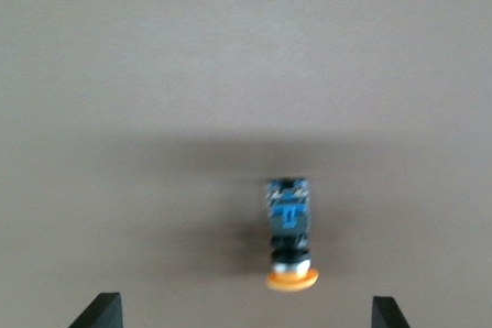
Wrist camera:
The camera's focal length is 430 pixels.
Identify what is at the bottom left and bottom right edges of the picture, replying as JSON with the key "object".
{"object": "dark gripper fingertips"}
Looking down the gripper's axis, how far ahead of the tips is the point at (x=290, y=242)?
5.8 in more.
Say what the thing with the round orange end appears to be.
It looks like a small blue and black component, possibly a push button or switch, though the blur makes it hard to be certain.
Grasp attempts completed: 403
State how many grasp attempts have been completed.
403 grasp attempts have been completed.
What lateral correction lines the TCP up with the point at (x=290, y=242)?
I'd say 0.8 in to the right.
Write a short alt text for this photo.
A small blue and black object with an orange end sits on a plain grey surface, with two dark gripper tips at the bottom edge.
